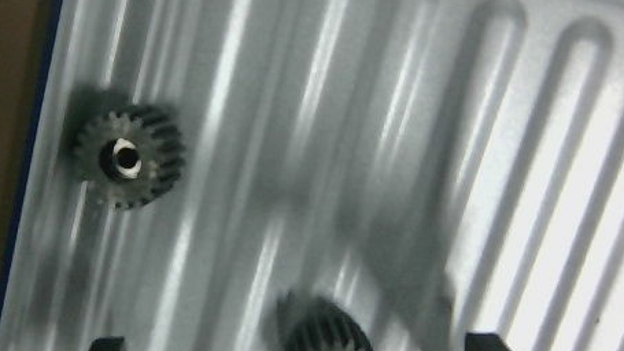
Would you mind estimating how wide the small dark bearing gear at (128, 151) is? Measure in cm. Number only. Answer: 2.2
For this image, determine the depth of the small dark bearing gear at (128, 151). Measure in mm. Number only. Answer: 137
